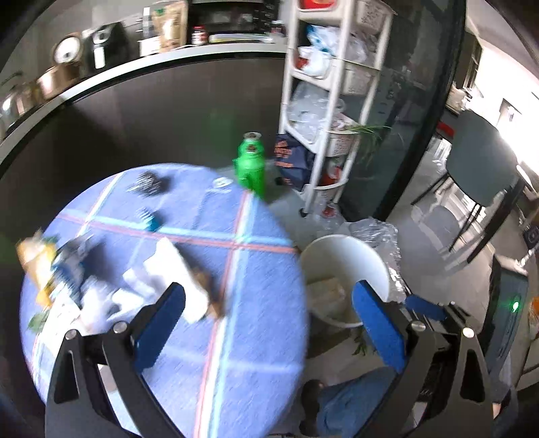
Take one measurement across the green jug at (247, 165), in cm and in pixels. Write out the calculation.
Real size ≈ 14.9 cm
Edge pixels: (233, 165), (265, 165)
Apparent size = 265 - 233 = 32 px
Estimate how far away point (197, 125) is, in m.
0.975
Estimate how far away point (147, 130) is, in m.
0.860
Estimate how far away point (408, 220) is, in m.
1.232
